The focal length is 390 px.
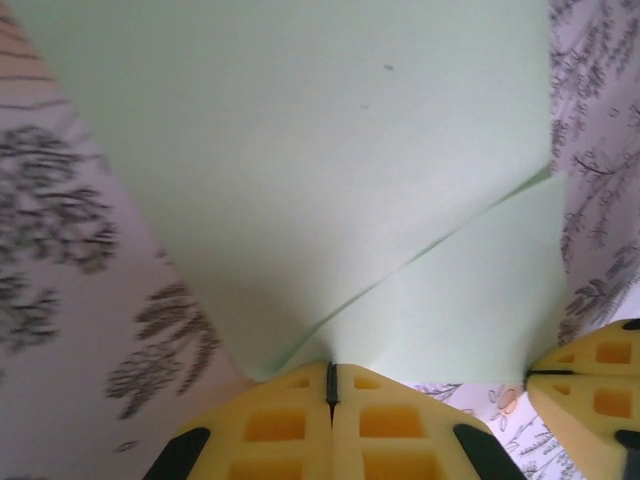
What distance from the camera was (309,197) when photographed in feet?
0.258

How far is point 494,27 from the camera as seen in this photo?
0.090 metres

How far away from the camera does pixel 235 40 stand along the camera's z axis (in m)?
0.063

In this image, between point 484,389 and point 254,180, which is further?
point 484,389

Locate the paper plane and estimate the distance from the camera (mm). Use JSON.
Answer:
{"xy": [330, 170], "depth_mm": 79}

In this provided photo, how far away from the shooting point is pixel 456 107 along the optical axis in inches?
3.58

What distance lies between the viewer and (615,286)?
0.164m

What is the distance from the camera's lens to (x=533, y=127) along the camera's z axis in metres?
0.107

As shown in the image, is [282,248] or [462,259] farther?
[462,259]

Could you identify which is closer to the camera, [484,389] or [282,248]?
[282,248]

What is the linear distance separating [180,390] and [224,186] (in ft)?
0.135

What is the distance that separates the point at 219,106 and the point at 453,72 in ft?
0.178

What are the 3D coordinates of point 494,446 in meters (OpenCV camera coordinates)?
(0.025, 0.031, 0.057)

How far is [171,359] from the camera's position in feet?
0.242

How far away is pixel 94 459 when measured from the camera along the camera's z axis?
72mm

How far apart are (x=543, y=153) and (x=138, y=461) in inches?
5.02

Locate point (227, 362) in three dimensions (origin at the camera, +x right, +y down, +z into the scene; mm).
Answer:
(-20, 25, 80)

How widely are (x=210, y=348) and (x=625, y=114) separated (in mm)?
148
